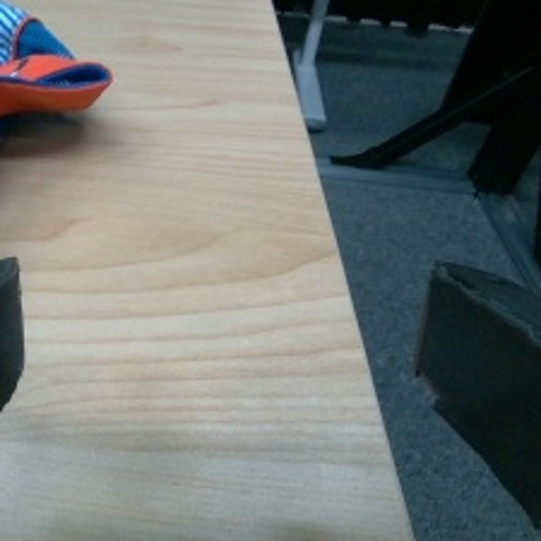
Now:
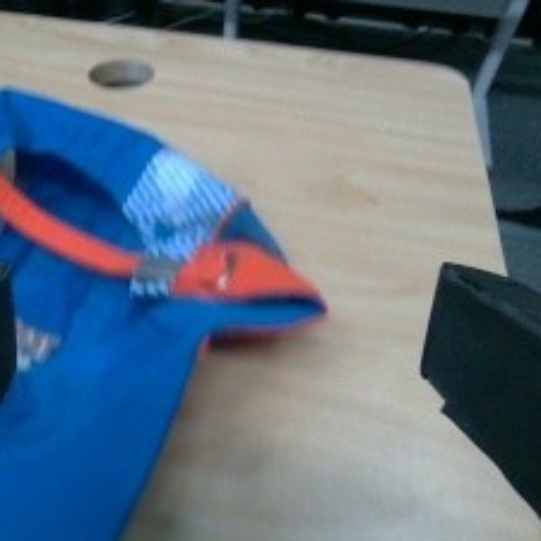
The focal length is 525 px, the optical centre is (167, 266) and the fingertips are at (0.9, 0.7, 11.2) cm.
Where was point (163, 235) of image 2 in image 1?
out of view
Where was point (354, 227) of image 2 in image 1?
[159, 66]
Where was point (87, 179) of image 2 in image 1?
out of view
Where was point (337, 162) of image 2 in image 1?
[144, 25]
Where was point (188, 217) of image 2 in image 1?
out of view
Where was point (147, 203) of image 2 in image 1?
out of view
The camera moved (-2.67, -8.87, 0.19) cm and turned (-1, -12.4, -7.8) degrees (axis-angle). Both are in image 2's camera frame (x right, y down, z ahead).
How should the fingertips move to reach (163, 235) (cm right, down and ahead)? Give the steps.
Match in image 1: out of view, so can't triangulate
Depth by eye ≈ 24.4 cm
Right of the camera = (x - centre x) · depth / focal length = (163 - 167) · 24.4 / 525 = -0.2 cm
Down from the camera = (y - centre y) · depth / focal length = (235 - 266) · 24.4 / 525 = -1.4 cm
From the fingertips = (right, down, depth) - fingertips = (-0.2, -1.4, 24.4) - (0.9, 0.7, 11.2) = (-1.1, -2.1, 13.2) cm
Between the fingers? no
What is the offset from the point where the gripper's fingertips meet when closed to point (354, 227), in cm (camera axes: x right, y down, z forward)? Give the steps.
Match in image 1: (159, 66)
Lens distortion: small
Without the rotation = (159, 66) rotated by (1, 12.4, 7.8) degrees = (303, 59)
Disparity in y = 59 - 227 = -168 px
Pixels from centre = 59 - 266 = -207 px
Depth = (focal length · move down - pixels from centre · move ahead) / disparity = (525 · (-8.87) - (-207) · 0.19) / (-168) = (-4656.75 - (-39.33)) / (-168) = -4617.42 / (-168) = 27.5 cm
Right of the camera = (x - centre x) · depth / focal length = (354 - 167) · 27.5 / 525 = 9.8 cm
Down from the camera = (y - centre y) · depth / focal length = (227 - 266) · 27.5 / 525 = -2.0 cm
From the fingertips = (right, down, depth) - fingertips = (9.8, -2.0, 27.5) - (0.9, 0.7, 11.2) = (8.9, -2.7, 16.3) cm
Between the fingers? no
